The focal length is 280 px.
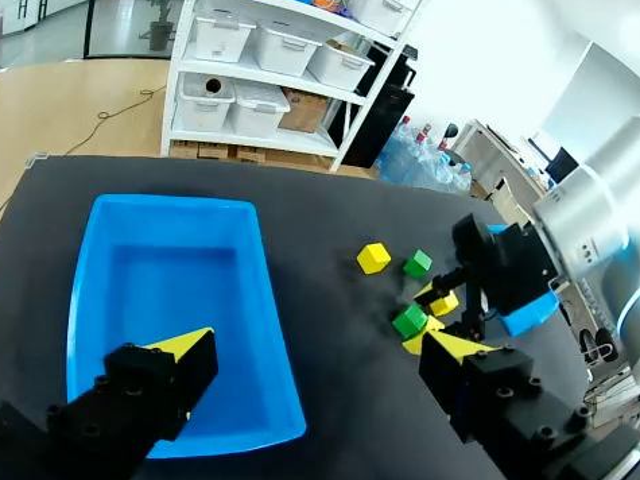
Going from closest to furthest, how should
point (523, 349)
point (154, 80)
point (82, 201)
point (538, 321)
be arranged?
point (82, 201) → point (538, 321) → point (523, 349) → point (154, 80)

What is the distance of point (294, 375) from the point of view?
10.32 inches

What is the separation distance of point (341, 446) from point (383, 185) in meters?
0.483

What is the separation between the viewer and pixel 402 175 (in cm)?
191.3

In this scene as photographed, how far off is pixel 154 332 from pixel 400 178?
6.293 feet

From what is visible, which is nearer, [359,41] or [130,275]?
[130,275]

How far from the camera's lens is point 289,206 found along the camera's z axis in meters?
0.418

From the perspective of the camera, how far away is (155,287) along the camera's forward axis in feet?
0.835

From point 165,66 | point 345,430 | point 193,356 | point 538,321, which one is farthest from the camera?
point 165,66

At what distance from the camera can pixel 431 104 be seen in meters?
2.251

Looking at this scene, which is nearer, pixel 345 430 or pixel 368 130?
pixel 345 430

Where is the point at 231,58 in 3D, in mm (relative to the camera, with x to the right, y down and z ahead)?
(-434, -880, 1131)

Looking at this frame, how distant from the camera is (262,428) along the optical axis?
8.41 inches

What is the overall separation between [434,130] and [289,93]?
5.441 feet

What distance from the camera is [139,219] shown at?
0.247 metres

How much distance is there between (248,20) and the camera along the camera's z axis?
1.089 m

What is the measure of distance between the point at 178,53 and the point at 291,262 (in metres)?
1.246

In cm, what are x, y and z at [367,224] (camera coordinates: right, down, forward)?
(7.8, -2.5, 46.6)

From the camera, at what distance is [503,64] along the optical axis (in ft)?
6.460

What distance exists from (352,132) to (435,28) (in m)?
1.225

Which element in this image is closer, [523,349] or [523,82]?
[523,349]

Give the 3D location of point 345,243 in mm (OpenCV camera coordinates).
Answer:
(37, 5, 416)

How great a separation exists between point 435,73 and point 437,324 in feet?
7.905
